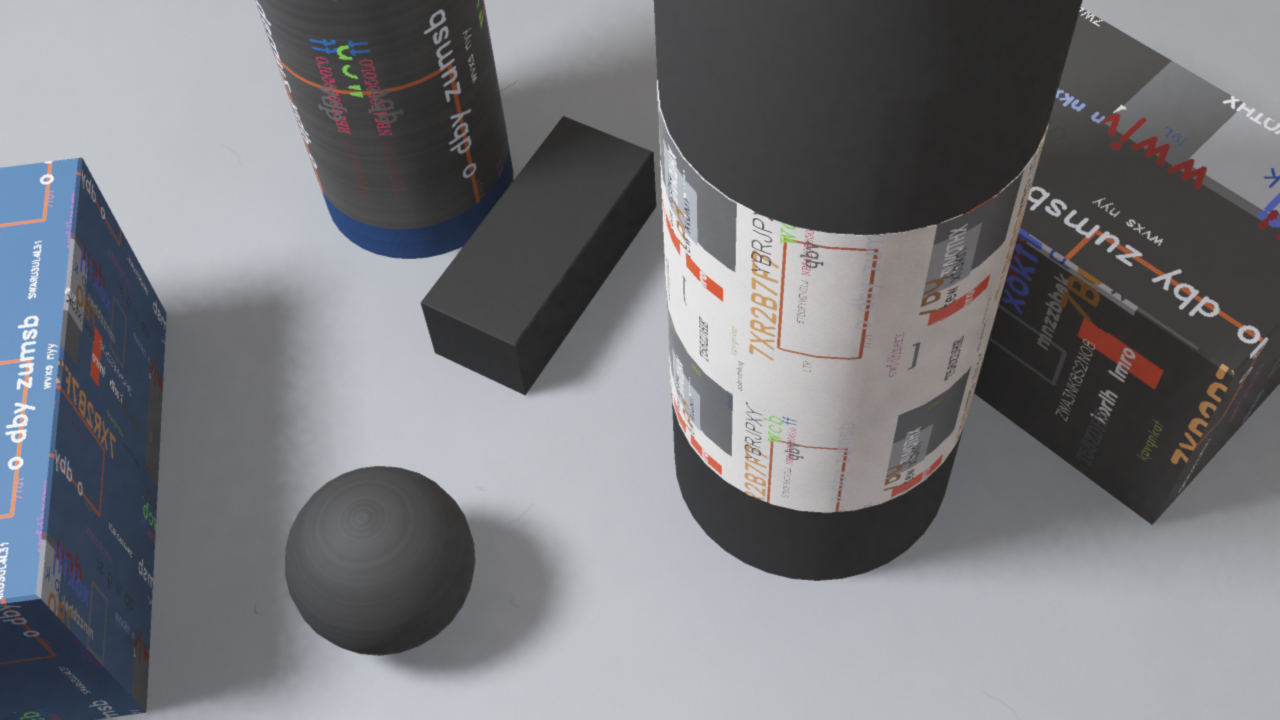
The ball @ (379, 560) lies at roughly 0.356 metres from the camera.
The spot at pixel (1183, 179) lies at roughly 0.368 metres from the camera.
The block @ (541, 254) lies at roughly 0.426 metres from the camera.
The spot at pixel (1276, 91) lies at roughly 0.483 metres from the camera.
The spot at pixel (371, 239) lies at roughly 0.456 metres from the camera.
